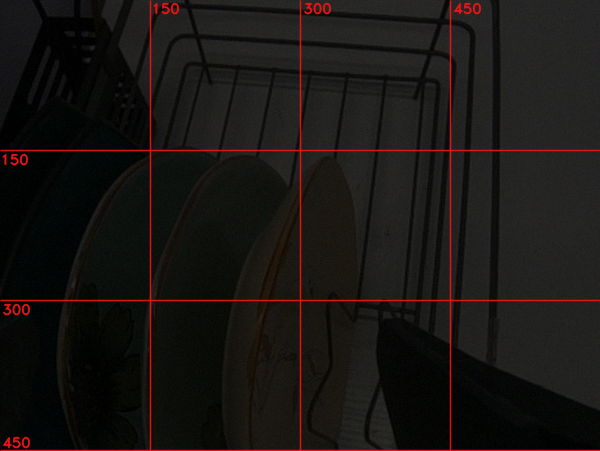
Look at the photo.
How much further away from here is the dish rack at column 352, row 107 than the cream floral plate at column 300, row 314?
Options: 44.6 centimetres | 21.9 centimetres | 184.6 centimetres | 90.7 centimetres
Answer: 21.9 centimetres
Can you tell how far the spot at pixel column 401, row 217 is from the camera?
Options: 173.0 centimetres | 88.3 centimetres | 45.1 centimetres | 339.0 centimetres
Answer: 45.1 centimetres
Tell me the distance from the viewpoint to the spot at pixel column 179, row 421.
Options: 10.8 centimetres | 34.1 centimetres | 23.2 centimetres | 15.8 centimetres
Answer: 23.2 centimetres
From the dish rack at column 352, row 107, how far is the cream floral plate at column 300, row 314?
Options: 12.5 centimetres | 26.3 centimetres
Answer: 26.3 centimetres
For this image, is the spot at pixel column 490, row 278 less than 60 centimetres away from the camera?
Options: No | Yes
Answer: Yes
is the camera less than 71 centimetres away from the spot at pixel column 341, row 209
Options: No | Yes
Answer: Yes
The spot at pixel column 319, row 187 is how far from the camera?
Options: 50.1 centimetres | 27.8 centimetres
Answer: 27.8 centimetres
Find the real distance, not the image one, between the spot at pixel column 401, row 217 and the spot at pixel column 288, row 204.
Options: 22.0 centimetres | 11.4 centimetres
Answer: 22.0 centimetres
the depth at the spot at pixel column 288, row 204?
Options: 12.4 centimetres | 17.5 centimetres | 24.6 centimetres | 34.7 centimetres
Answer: 24.6 centimetres
